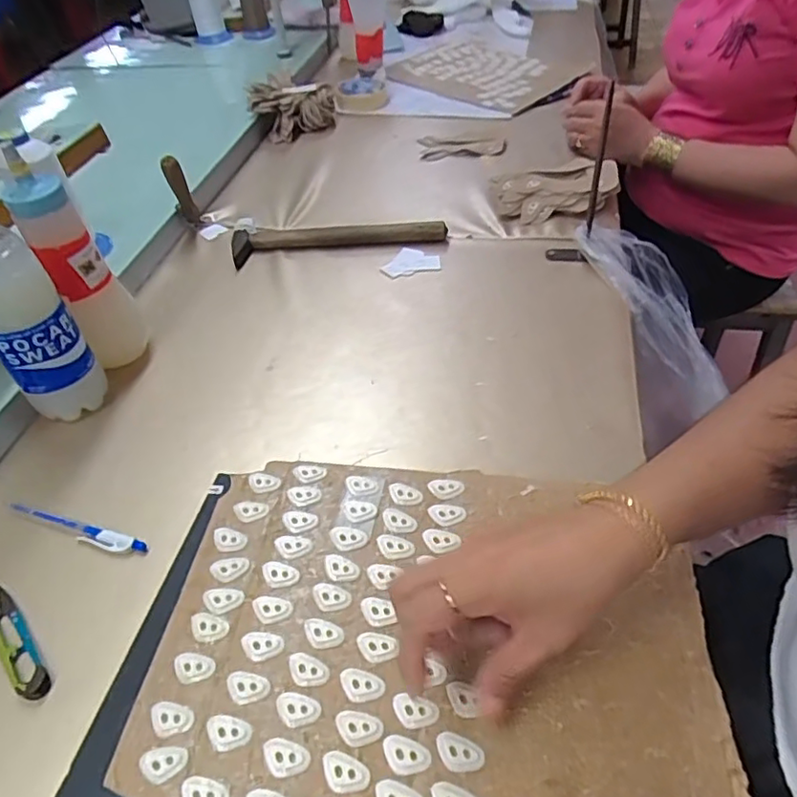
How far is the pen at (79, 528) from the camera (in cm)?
45.4
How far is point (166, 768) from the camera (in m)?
0.314
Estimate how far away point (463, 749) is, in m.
0.310
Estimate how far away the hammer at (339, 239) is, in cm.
71.2
